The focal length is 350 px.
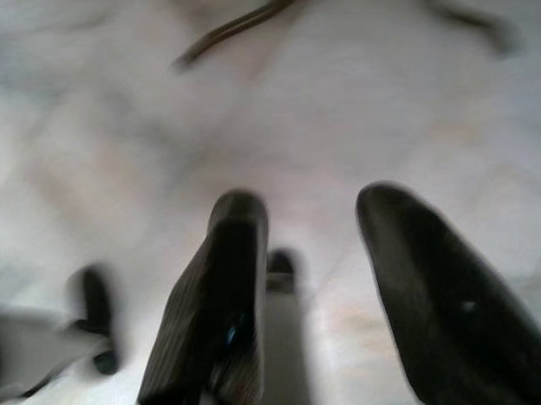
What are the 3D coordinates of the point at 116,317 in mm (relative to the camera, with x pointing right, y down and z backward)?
(-276, 206, -626)

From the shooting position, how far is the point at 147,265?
0.634 metres

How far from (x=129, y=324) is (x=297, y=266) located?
1.046 ft

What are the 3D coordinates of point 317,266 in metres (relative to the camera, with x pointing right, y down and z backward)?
(0.080, 0.109, -0.586)

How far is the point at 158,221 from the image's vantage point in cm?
64.7

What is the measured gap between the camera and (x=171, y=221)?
0.644 m

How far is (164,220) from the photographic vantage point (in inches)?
25.38

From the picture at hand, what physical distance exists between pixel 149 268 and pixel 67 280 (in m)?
0.170

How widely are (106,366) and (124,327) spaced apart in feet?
0.224

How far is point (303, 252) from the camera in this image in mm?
598

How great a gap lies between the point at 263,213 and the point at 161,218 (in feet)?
1.928

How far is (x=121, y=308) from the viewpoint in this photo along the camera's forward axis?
0.627 metres

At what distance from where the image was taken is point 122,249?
0.645 metres

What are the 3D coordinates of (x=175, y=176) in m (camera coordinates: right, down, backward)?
(-0.182, -0.051, -0.669)

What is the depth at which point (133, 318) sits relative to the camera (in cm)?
62.4

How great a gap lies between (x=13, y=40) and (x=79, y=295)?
708 mm

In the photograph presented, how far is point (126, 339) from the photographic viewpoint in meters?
0.619
